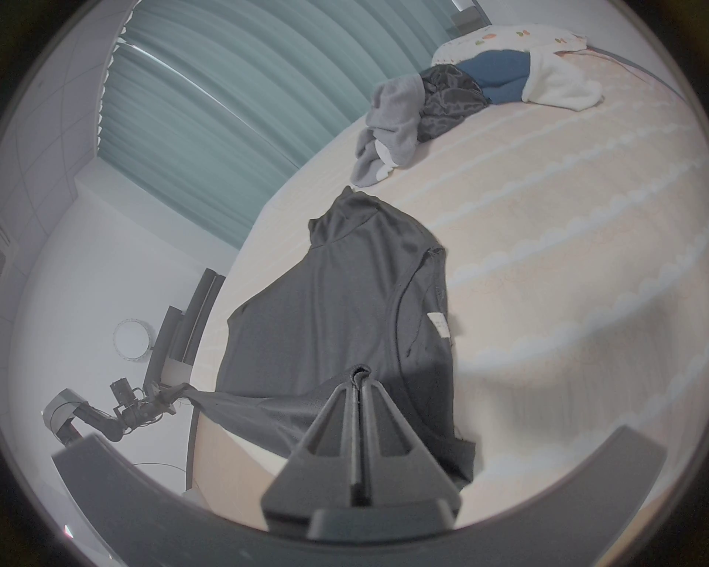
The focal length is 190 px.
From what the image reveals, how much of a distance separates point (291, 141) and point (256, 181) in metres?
0.56

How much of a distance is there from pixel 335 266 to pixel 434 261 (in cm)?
15.5

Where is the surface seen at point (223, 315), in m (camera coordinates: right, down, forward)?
(-0.549, 0.132, 0.699)

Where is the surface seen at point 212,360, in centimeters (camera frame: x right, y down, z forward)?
(-52.2, 28.2, 57.3)

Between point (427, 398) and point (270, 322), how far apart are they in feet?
1.05

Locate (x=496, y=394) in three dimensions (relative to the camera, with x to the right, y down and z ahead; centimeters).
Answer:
(10.0, 7.8, 10.2)

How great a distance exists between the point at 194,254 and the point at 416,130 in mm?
2737

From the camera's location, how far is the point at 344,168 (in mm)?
520

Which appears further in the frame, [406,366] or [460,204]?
[460,204]

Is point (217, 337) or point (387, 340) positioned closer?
point (387, 340)

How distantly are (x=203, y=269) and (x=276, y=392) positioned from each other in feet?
8.48

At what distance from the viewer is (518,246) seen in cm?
13.3

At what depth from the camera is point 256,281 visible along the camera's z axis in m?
0.56

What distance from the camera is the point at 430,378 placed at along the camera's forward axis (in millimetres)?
133

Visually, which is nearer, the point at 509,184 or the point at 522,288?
the point at 522,288

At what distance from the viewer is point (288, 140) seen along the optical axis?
1.27 meters

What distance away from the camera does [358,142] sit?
39.4cm

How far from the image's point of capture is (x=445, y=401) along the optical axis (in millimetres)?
118

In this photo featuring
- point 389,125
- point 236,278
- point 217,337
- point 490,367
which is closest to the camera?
point 490,367

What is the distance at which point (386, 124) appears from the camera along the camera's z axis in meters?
0.26

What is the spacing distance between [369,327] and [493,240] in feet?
0.49

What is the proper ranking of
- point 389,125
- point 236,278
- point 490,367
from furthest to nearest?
point 236,278, point 389,125, point 490,367

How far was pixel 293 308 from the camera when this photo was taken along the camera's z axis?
32.2cm
